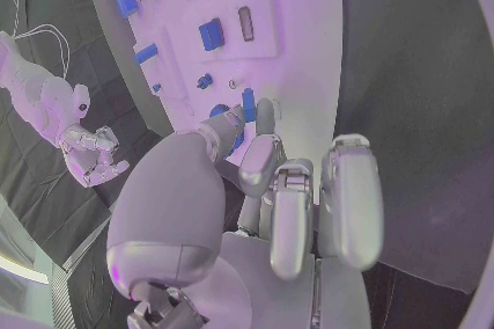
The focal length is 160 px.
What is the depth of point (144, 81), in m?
0.413
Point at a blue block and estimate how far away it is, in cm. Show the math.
Location: (212, 34)
Endpoints: (208, 23), (215, 47)
Size in pixels = sqrt((215 - 208)^2 + (47 - 23)^2) = 25 px
Real size ≈ 2.0 cm
Depth = focal length * real size / size in pixels = 160 * 2.0 / 25 = 12.8 cm
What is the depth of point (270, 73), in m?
0.141
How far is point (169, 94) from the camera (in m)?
0.282
